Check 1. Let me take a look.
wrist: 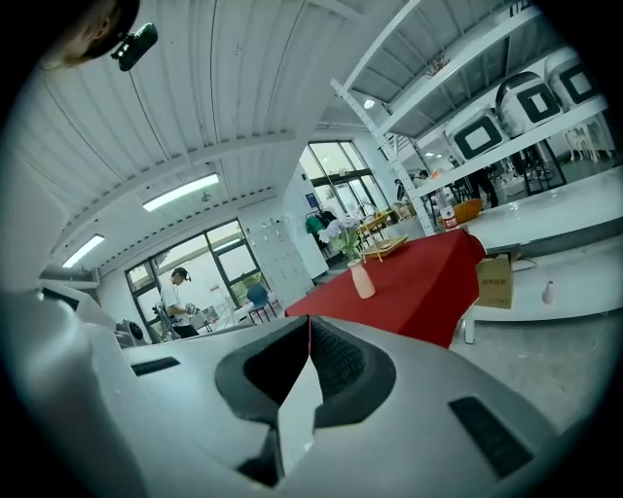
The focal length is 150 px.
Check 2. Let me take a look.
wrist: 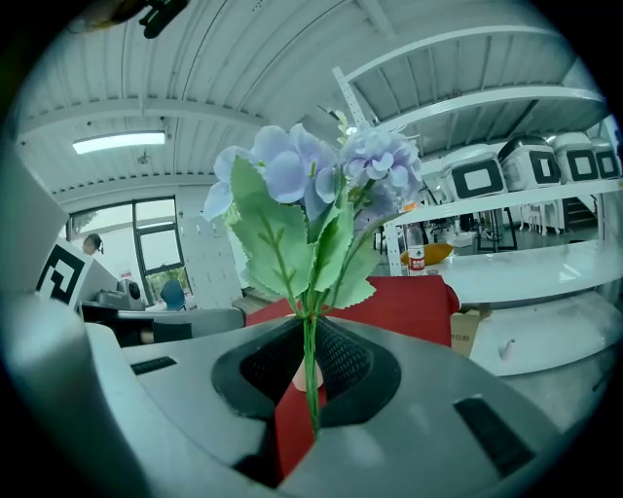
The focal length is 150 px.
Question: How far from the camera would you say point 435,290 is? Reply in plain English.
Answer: Relative to the camera, point 435,290 sits at a depth of 0.38 metres.

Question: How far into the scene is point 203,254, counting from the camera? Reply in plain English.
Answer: Point 203,254 sits 2.31 metres from the camera.

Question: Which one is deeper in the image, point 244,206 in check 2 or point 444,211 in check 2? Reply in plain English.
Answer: Between point 444,211 in check 2 and point 244,206 in check 2, the object deeper in the scene is point 444,211 in check 2.

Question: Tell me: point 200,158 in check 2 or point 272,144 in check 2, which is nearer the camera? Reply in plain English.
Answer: Out of point 200,158 in check 2 and point 272,144 in check 2, closest to the camera is point 272,144 in check 2.

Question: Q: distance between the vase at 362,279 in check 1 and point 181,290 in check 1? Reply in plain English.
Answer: The straight-line distance between the vase at 362,279 in check 1 and point 181,290 in check 1 is 4.13 metres.

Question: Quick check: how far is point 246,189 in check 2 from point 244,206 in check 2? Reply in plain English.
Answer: Between point 246,189 in check 2 and point 244,206 in check 2, the distance is 0.01 metres.

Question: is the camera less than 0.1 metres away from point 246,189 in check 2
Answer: yes

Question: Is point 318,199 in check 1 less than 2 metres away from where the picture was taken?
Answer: no

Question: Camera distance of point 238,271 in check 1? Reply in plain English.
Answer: Point 238,271 in check 1 appears at a camera distance of 3.45 metres.

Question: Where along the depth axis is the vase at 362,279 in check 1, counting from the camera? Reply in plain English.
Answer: The vase at 362,279 in check 1 is at a depth of 0.47 metres.

